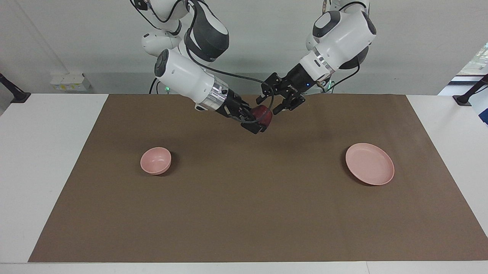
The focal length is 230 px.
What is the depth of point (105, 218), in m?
0.852
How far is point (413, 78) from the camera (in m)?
2.003
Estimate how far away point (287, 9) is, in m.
1.519
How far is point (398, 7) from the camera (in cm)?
152.3
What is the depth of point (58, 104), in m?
1.181
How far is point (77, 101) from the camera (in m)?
1.195
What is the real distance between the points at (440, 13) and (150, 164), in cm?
201.6
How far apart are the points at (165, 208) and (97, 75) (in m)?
1.579
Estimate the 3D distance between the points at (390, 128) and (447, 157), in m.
0.251
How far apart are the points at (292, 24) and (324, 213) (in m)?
1.285
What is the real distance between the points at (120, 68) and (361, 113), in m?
1.761
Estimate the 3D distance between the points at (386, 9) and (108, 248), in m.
1.992
